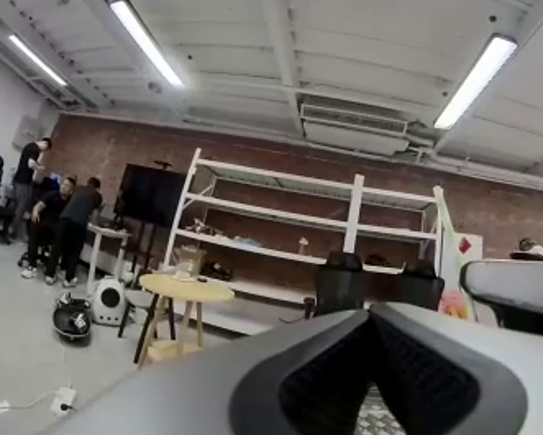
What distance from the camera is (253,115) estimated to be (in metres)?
3.56

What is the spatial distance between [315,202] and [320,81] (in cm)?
147.7

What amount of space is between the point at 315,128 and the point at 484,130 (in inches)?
83.69

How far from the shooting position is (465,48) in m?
1.27

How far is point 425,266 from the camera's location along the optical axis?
2.04 metres

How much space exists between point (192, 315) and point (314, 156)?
2.39 meters

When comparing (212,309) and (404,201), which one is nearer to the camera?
(404,201)

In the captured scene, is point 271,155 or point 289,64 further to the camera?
point 271,155

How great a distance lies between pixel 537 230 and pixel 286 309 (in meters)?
3.83

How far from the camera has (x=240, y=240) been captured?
272.5cm

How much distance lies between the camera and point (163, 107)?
12.730ft

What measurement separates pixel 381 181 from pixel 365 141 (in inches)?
24.27

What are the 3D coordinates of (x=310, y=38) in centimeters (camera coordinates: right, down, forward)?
(24.6, -154.8, 183.2)

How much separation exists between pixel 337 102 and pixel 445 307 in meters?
2.52

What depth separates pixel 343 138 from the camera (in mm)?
2845

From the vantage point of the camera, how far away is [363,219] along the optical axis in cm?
295.8

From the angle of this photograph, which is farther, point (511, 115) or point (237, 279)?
point (237, 279)

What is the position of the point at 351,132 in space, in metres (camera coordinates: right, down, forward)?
(0.890, -0.991, 2.638)

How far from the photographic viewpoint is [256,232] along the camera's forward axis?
320.6 centimetres

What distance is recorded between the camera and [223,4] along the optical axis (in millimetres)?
1723

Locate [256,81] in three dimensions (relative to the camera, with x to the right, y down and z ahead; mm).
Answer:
(-235, -1496, 2599)
